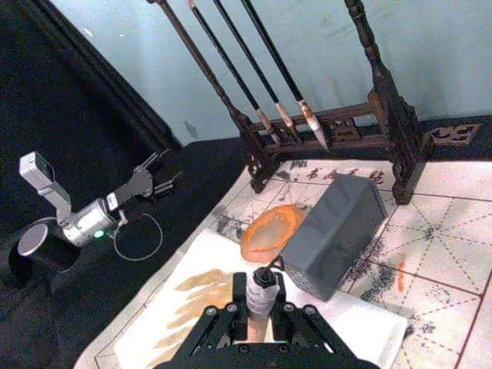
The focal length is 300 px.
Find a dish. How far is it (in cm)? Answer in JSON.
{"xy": [269, 229], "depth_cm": 42.4}
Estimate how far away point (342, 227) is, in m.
0.295
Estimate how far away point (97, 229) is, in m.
0.528
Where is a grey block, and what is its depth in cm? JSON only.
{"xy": [338, 231], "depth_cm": 29.2}
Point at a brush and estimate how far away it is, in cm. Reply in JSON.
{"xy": [263, 288], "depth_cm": 13.2}
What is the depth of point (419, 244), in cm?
29.5
